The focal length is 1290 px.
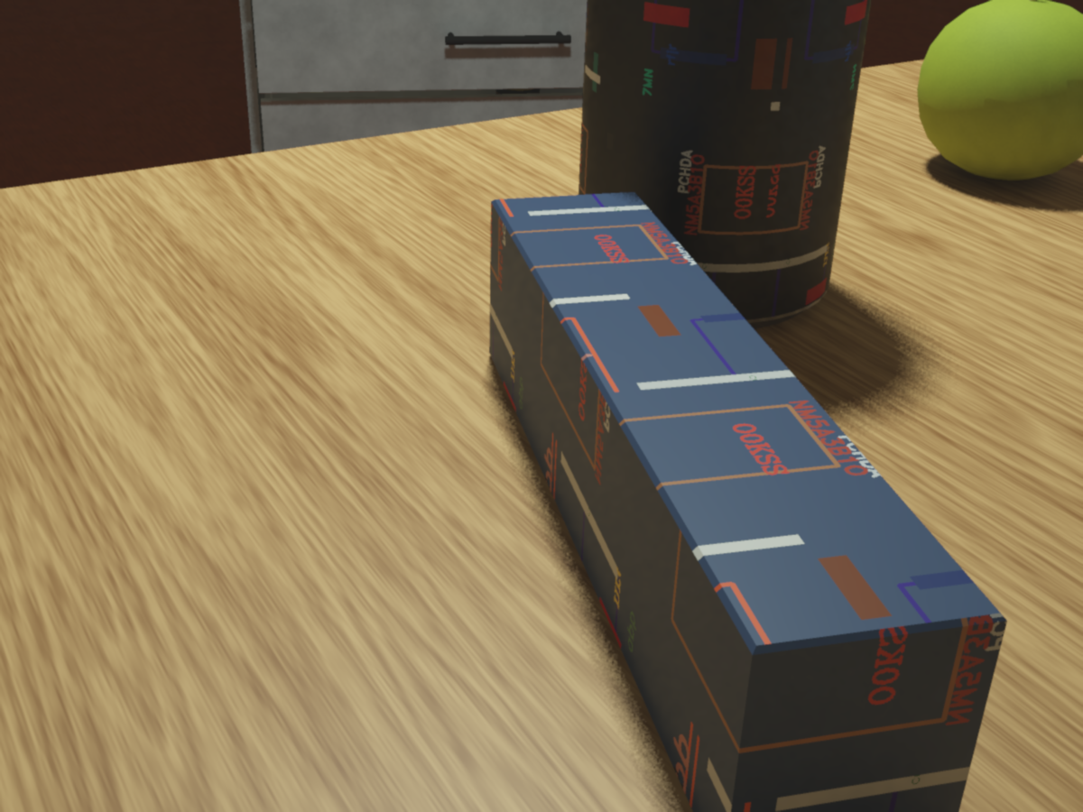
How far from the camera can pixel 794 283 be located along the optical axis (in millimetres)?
350

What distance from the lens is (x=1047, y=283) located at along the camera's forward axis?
390mm

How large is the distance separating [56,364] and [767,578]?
8.37 inches

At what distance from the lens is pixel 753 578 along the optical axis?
182 mm

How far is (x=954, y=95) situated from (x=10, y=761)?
1.218ft

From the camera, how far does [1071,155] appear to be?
0.453 meters

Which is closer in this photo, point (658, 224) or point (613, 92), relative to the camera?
point (658, 224)

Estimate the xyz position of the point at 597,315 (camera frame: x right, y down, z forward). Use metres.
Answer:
(0.011, -0.018, 0.258)

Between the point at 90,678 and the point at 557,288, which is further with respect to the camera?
the point at 557,288

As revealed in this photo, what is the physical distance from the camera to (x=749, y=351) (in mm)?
246

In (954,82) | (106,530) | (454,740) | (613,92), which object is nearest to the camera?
(454,740)

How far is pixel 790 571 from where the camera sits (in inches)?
7.23

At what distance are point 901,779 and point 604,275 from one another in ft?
0.416

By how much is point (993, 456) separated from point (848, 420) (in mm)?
34

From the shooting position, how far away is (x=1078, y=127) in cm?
44.2

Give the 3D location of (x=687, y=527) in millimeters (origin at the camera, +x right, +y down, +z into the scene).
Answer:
(22, 18, 193)

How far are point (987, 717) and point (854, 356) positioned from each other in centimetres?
13.8

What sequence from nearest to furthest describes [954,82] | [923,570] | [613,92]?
[923,570]
[613,92]
[954,82]

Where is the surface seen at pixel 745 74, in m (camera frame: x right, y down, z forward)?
(0.050, -0.081, 0.316)

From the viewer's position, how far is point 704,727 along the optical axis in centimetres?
19.0

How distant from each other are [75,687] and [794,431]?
0.130m

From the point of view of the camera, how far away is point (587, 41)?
343 millimetres

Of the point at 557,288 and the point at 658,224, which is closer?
the point at 557,288
